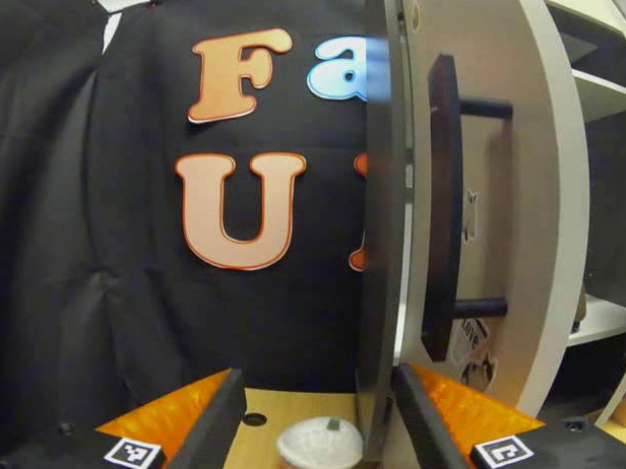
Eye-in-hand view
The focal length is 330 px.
Q1. Which of the small white bowl at (320,454) and point (174,329) is at the front, depth-wise?
A1. I'd say the small white bowl at (320,454).

Q2. How far is point (186,325) located from point (174,329)? Round it.
A2. Roughly 4 centimetres.

Q3. Kindly provide the distance between point (192,349) and point (95,131). Round it.
A3. 65 centimetres

Q4. what is distance between point (82,390) and the small white bowl at (320,454)
Round it.
A4. It's about 59 centimetres.

Q5. How far would I have to move to get from point (261,182) to point (192,249) in a straight line? Round it.
A5. The distance is about 23 centimetres.

